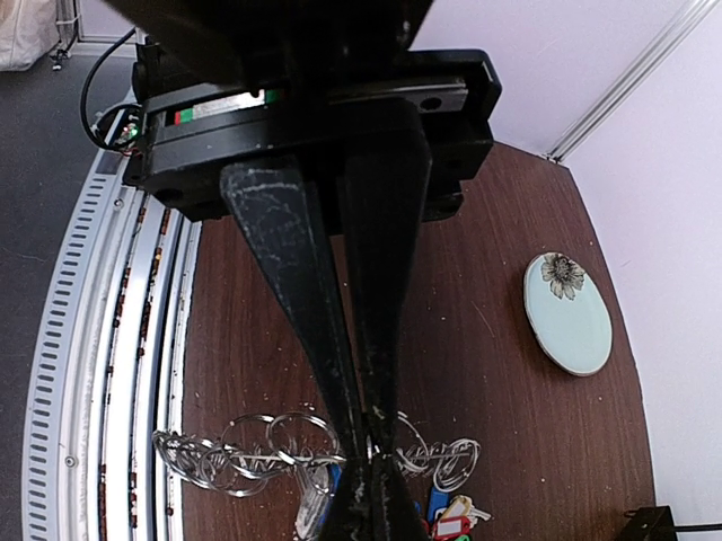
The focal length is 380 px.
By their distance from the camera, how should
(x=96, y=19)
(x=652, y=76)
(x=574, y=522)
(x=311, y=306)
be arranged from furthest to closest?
(x=652, y=76)
(x=96, y=19)
(x=574, y=522)
(x=311, y=306)

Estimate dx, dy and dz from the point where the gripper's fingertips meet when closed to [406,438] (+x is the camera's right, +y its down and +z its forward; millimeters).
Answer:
(40, 122, 275)

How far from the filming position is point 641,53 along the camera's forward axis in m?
0.540

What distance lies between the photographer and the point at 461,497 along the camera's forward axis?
35.0 centimetres

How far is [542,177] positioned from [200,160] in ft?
2.407

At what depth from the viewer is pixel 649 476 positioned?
0.460 m

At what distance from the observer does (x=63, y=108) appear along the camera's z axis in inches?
15.07

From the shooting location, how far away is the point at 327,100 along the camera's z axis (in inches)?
3.43

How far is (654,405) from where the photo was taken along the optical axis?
1.655 ft

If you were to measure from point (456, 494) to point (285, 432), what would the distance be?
0.643 ft

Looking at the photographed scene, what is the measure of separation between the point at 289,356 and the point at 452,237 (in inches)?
11.00

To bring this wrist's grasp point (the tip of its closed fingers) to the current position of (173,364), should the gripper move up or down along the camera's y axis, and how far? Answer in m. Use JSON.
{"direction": "down", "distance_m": 0.037}

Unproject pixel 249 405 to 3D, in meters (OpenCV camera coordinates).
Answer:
(-0.109, 0.129, 0.332)

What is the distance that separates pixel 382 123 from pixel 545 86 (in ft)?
2.407

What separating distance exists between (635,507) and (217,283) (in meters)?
0.693

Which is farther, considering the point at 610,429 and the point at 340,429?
the point at 610,429

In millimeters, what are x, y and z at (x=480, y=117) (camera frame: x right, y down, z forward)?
(34, -45, 106)

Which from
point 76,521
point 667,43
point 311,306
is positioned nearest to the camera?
point 311,306

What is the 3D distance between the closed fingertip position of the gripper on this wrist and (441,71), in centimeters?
10.9

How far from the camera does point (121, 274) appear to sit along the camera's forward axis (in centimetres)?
33.5

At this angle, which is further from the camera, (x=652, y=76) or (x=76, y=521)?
(x=652, y=76)

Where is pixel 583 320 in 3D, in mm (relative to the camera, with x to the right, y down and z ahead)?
(345, 84, 537)

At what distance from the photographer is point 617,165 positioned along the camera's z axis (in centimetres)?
64.1

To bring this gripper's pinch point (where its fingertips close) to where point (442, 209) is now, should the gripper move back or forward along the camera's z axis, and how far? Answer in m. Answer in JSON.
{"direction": "forward", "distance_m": 0.045}

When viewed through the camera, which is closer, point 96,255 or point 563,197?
point 96,255

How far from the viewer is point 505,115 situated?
71.3 cm

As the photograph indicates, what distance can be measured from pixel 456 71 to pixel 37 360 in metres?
0.403
